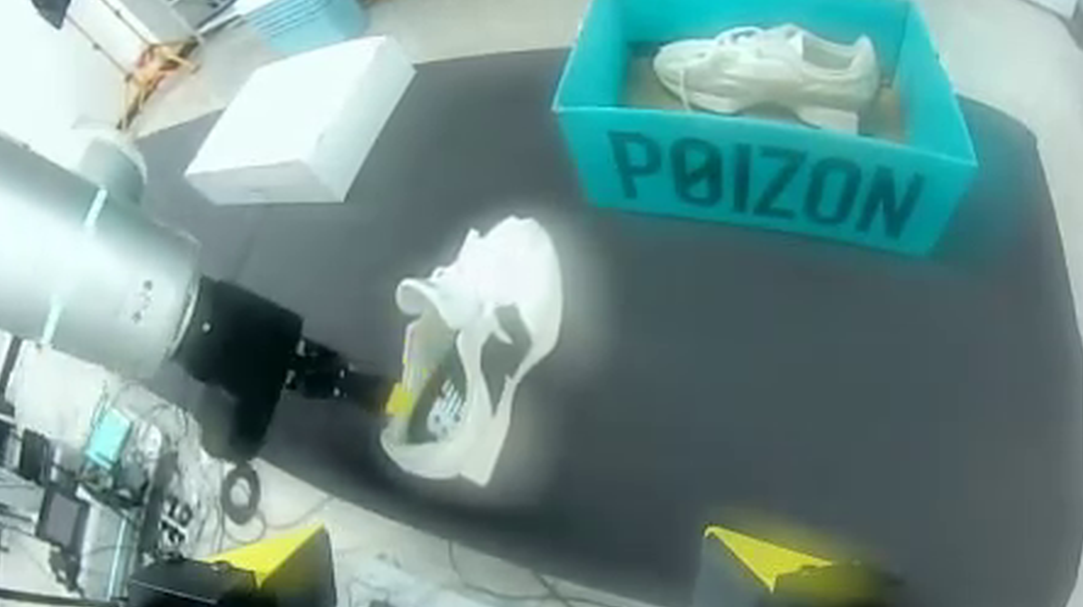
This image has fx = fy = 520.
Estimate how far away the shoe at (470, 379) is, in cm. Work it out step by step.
Physical span ~ 24.7 cm
Endpoints: (460, 477), (487, 232)
Span in pixels = sqrt((487 - 460)**2 + (477 - 232)**2) = 246 px
Depth = focal length * physical span / span in pixels = 520 * 24.7 / 246 = 52.2 cm
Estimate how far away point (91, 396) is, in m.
2.037
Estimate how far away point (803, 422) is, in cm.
42.5
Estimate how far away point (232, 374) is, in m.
0.286
